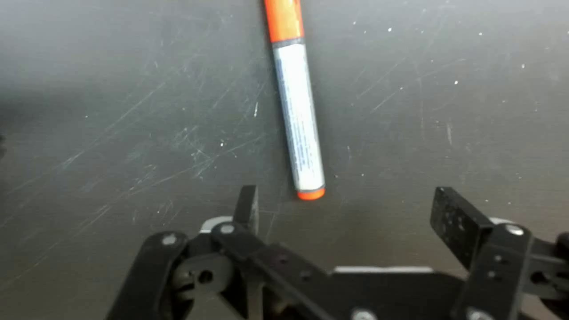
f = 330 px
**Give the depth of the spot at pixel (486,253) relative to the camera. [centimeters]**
approx. 9.5 cm

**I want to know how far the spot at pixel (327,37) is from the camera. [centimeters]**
approx. 18.9 cm

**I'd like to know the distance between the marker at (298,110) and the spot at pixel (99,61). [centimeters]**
approx. 11.3 cm

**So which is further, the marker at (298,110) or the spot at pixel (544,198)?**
the spot at pixel (544,198)

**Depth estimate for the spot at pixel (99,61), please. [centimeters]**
approx. 17.8 cm

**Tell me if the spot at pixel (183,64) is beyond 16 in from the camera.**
no

